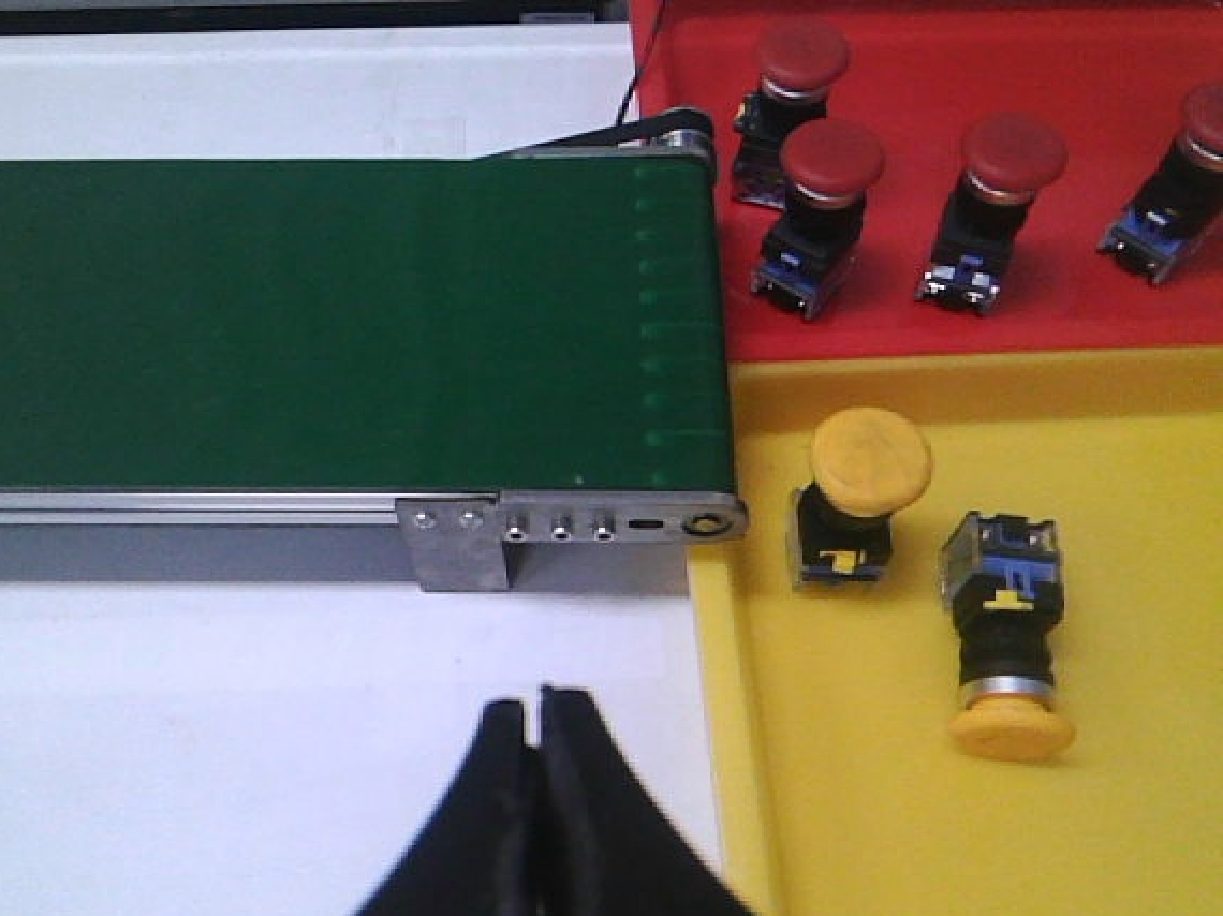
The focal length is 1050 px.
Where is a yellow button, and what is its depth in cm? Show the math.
Location: (872, 460)
Edge pixels: (812, 462), (932, 462)
Size in pixels = 932 - 812 = 120 px
Actual size ≈ 3.6 cm
Depth = focal length × actual size / size in pixels = 1050 × 3.6 / 120 = 31.5 cm
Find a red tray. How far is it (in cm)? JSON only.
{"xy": [1106, 74], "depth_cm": 52.1}
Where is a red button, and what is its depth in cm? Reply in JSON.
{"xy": [1015, 151], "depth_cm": 39.0}
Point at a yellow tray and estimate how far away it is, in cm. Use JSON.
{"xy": [977, 891], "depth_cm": 34.0}
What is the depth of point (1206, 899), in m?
0.335
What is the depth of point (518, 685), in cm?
38.4
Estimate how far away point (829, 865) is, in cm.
34.6
